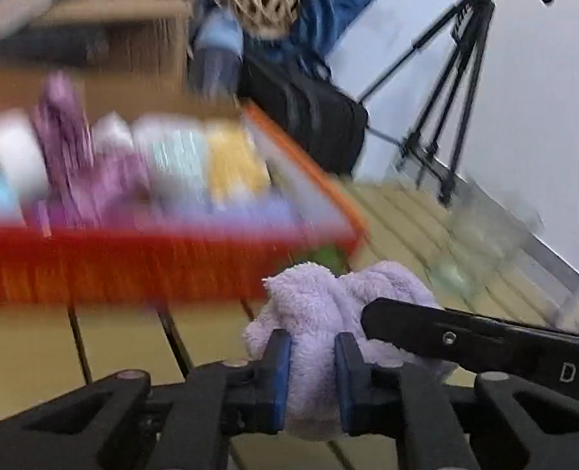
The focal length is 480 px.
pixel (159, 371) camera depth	25.6 cm
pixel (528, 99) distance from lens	201.9 cm
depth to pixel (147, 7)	50.1 cm
